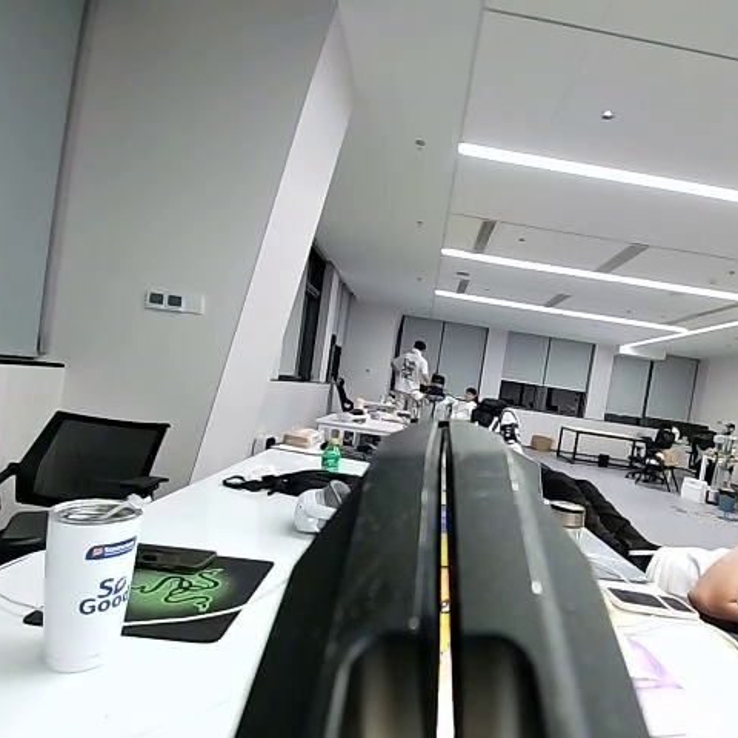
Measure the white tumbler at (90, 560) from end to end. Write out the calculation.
True span ≈ 18.0 cm
Opposite edges: (80, 671), (96, 500)
Span in pixels = sqrt((96 - 80)^2 + (671 - 500)^2) = 172 px
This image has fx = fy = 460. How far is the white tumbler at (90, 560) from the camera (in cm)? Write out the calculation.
Depth = focal length * true span / span in pixels = 460 * 18.0 / 172 = 48.1 cm
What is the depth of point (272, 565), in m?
0.844
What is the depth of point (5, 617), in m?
0.569
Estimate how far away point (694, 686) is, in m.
0.648
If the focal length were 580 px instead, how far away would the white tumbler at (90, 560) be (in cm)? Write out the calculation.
Depth = focal length * true span / span in pixels = 580 * 18.0 / 172 = 60.7 cm
